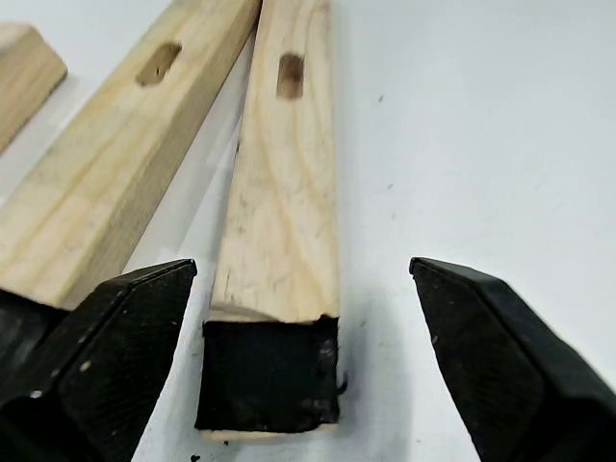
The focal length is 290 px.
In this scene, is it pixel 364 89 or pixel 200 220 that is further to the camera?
pixel 364 89

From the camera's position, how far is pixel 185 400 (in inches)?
3.85

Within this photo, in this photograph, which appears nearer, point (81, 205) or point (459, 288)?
point (459, 288)

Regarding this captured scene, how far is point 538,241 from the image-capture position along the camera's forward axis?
126 millimetres

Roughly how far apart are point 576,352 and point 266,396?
7.2 centimetres

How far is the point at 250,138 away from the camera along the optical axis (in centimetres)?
11.7

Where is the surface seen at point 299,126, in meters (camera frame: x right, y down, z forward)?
(-0.002, -0.050, 0.120)

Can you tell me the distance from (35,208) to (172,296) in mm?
58

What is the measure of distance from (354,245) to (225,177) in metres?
0.07

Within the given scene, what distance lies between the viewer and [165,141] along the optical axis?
11.6 centimetres

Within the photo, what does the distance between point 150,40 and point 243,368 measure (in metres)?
0.15

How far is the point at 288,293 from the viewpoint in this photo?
9.1 cm

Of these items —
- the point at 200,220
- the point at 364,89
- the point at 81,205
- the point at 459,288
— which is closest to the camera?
the point at 459,288

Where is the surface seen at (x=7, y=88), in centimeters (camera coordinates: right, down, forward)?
(-13.2, -7.1, 12.5)

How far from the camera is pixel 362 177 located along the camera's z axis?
13.7 centimetres

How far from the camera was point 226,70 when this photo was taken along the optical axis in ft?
0.51

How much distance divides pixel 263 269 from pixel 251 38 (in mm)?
154

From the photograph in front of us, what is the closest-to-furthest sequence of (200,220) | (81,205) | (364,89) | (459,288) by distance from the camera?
1. (459,288)
2. (81,205)
3. (200,220)
4. (364,89)

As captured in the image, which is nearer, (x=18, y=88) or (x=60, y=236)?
(x=60, y=236)

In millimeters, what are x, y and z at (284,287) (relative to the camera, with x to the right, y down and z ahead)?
(-7, 12, 92)

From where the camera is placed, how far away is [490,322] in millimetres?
61

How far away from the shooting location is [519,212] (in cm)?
13.1
